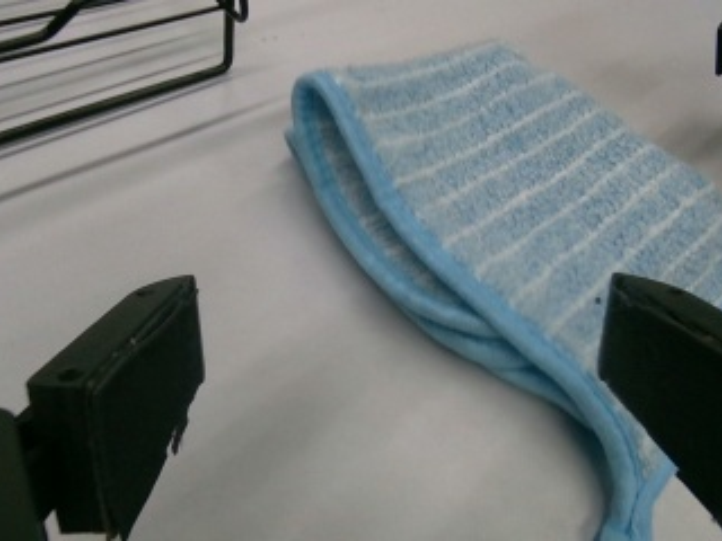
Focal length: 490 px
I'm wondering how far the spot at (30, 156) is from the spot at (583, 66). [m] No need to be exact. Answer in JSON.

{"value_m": 0.29}

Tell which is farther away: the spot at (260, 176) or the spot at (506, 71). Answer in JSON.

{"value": "spot at (506, 71)"}

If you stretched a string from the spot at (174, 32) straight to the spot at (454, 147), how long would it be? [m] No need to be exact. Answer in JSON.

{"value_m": 0.15}

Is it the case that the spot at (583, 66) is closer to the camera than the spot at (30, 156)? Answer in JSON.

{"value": false}

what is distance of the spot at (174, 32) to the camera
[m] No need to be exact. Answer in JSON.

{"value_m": 0.24}

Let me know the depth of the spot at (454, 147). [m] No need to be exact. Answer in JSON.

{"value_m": 0.19}

